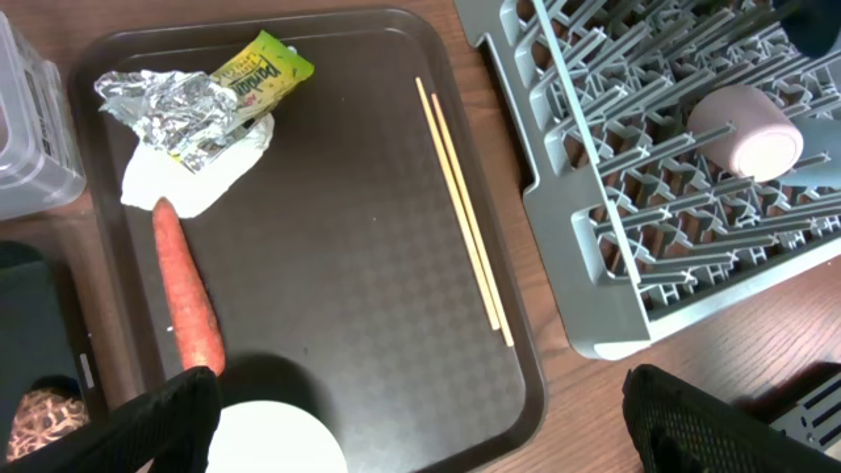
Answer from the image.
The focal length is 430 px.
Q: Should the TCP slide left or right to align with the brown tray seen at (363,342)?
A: The answer is left.
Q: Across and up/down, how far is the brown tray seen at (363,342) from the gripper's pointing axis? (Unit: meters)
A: It's 0.049 m left and 0.160 m down in the gripper's frame.
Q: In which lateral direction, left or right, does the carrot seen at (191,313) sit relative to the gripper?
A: The carrot seen at (191,313)? left.
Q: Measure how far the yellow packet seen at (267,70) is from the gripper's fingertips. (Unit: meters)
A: Distance is 0.320 m.
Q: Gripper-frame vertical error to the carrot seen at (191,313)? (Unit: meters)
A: In the gripper's own frame, the vertical correction needed to align with the carrot seen at (191,313) is 0.106 m down.
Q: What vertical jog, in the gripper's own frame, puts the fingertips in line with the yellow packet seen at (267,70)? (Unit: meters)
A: You'd move 0.042 m up.
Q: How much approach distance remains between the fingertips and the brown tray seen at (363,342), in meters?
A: Looks like 0.205 m.
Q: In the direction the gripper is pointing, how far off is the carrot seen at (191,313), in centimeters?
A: Looks like 17.1 cm.
